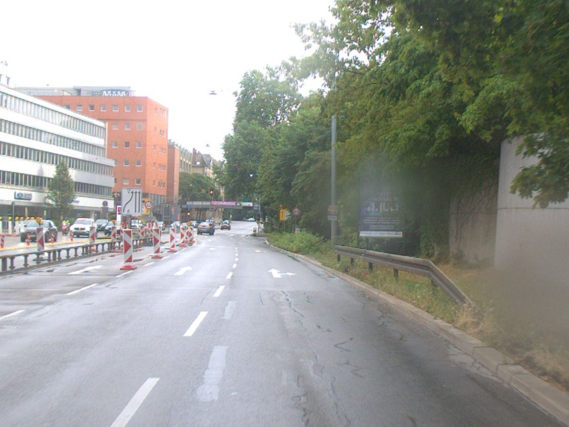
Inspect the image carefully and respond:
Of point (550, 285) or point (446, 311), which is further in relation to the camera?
point (550, 285)

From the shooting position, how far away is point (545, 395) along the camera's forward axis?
707 centimetres

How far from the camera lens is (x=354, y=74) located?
24920 mm

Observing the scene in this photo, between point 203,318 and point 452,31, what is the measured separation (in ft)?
19.1

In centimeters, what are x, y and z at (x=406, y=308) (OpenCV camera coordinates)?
(218, 162, 1447)

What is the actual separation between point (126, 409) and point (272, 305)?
8.47m

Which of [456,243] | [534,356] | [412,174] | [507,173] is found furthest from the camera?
[412,174]

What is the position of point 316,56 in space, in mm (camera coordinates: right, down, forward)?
(908, -4260, 23209)

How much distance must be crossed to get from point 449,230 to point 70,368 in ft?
63.3

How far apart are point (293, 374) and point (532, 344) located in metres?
3.14

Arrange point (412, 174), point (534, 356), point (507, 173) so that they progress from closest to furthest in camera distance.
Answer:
point (534, 356), point (507, 173), point (412, 174)

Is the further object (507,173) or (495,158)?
(495,158)

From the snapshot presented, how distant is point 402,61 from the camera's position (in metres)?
19.4

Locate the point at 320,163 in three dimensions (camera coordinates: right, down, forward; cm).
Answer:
(227, -303, 5161)

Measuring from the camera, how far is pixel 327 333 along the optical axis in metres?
11.3

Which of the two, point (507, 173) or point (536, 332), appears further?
point (507, 173)

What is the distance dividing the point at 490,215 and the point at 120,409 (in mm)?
15908

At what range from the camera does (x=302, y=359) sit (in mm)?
9108

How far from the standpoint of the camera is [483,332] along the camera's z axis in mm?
10338

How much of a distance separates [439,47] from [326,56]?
1290cm

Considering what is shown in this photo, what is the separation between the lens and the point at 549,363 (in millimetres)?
8155

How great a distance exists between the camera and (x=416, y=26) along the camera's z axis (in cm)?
1062

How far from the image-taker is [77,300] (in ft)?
51.0
